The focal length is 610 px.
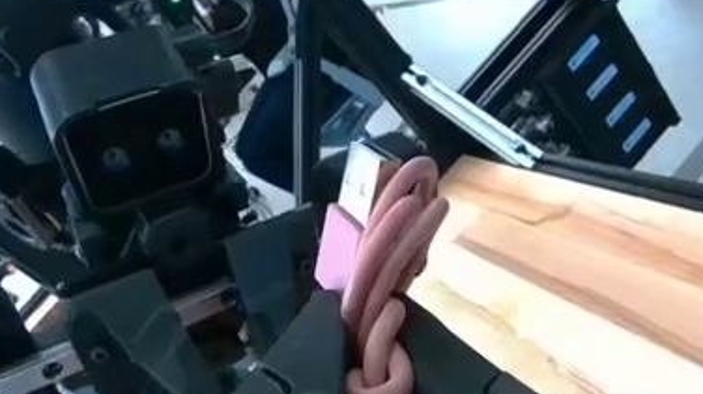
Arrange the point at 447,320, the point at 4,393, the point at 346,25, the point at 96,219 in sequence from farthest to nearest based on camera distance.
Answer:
the point at 346,25 > the point at 447,320 > the point at 96,219 > the point at 4,393

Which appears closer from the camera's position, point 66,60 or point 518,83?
point 66,60

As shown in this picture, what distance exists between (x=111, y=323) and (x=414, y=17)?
3.685m

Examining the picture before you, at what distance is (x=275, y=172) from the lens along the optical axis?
2300 millimetres

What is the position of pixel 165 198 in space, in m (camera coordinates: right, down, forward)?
(-0.063, 0.001, 0.200)

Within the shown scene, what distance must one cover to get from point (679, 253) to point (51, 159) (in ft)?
1.231

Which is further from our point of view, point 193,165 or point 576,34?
point 576,34

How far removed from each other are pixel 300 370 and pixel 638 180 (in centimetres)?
45.7

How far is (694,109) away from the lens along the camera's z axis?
1.768 metres

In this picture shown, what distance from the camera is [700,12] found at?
6.806ft

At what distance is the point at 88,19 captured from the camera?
0.231m

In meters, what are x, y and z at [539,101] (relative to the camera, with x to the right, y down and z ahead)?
(0.205, -0.104, 0.684)

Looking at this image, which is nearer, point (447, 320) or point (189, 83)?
point (189, 83)

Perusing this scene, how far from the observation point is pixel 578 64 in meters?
0.686

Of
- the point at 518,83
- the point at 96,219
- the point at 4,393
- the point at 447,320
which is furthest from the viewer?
the point at 518,83

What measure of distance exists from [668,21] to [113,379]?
238.3cm

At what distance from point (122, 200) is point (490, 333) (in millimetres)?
338

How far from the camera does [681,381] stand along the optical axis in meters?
0.341

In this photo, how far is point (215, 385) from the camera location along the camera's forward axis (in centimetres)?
17.5

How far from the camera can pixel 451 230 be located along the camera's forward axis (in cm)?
58.5

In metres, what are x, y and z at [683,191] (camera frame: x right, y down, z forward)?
(0.230, -0.003, 0.435)

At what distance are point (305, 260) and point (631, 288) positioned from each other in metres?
0.289

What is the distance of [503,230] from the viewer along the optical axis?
0.534 metres
